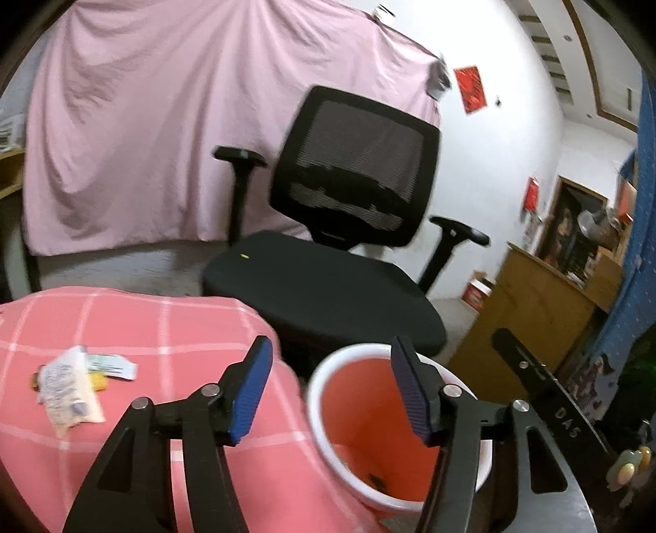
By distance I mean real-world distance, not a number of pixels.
Quick check: how far is point (275, 381) from point (234, 220)? Round it. -> 0.46 m
If you measured from the camera, would point (436, 314) or point (302, 313) be closer? -> point (302, 313)
From where this photo was taken, how far away is point (464, 406)? Round it. -> 0.07 m
Which one is closer to the lens, point (234, 220) or point (275, 381), in this image? -> point (275, 381)
How far is point (436, 314) from point (464, 406)? Round it. -> 0.48 m
